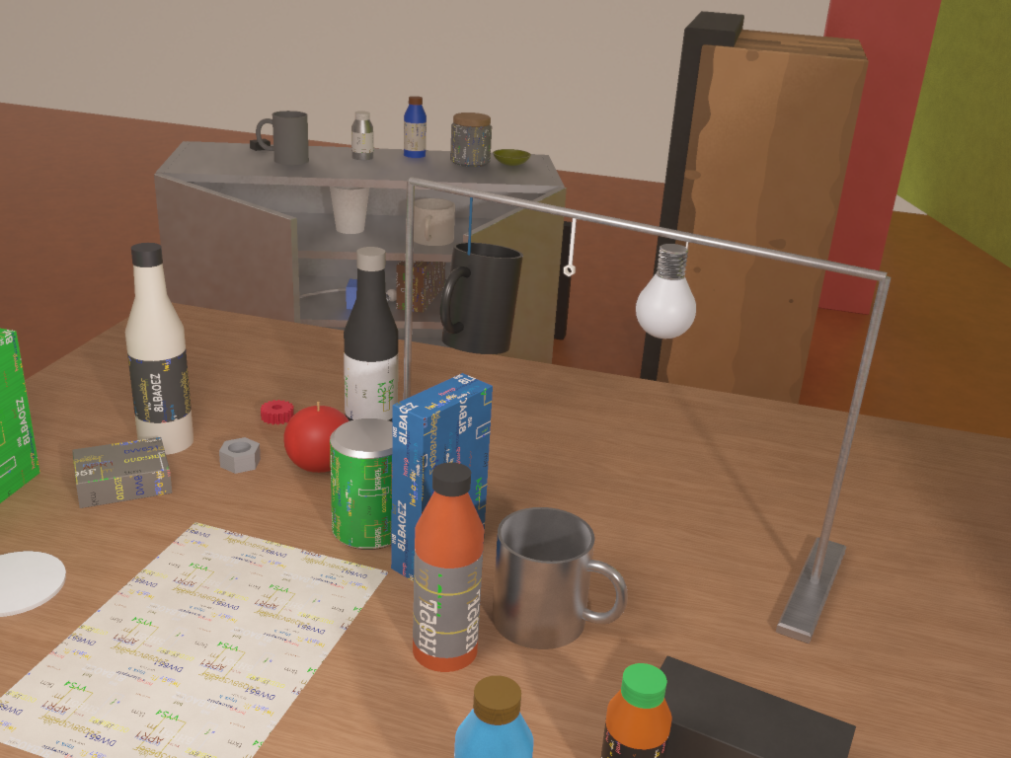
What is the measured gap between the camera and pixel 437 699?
2.651 feet

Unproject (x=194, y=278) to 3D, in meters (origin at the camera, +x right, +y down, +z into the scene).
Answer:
(-0.607, -0.195, 1.969)

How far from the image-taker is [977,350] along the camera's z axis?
3.380 m

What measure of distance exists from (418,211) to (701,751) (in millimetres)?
1531

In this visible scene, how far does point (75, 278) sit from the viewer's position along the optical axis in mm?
3502

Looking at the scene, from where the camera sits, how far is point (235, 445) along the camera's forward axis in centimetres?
111.5

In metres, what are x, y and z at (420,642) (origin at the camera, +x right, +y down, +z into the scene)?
(-0.070, 0.217, 0.834)

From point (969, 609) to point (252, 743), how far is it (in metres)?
0.659

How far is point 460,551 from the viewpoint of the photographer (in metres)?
0.786

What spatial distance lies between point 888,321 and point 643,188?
1.761 meters

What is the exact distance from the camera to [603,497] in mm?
1092

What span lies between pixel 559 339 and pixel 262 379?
2.022 m

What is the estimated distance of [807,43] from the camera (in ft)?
8.947

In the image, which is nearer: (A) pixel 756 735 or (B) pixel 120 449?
(A) pixel 756 735

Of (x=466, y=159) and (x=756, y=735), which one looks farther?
(x=466, y=159)

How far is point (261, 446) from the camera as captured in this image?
1.148m

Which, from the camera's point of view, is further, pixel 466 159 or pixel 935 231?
pixel 935 231

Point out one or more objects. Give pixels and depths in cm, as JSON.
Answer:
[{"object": "bulb", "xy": [667, 296], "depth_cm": 89.3}, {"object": "bottle", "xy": [638, 716], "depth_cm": 68.6}]
